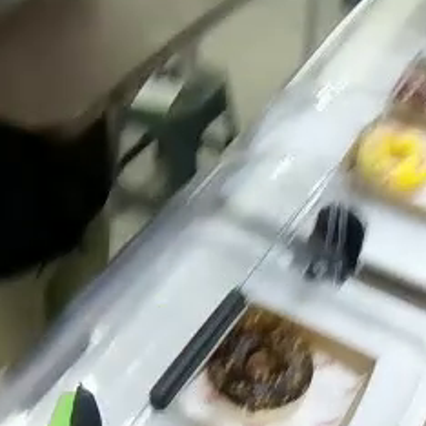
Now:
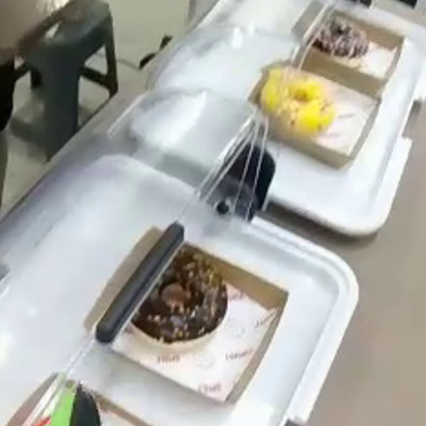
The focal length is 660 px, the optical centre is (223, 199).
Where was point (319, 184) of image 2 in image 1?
[415, 244]
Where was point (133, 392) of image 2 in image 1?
out of view
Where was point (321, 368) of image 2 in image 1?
out of view
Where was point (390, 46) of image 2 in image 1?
out of view
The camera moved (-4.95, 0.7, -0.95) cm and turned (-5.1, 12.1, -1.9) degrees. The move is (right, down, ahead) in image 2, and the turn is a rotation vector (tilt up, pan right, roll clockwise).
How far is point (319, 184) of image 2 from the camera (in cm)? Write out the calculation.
Same point in image 1: (415, 244)
Lens distortion: too large to triangulate
Depth by eye ≈ 71.7 cm
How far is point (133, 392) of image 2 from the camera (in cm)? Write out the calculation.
Same point in image 1: out of view, so can't triangulate
Depth by eye ≈ 52.9 cm
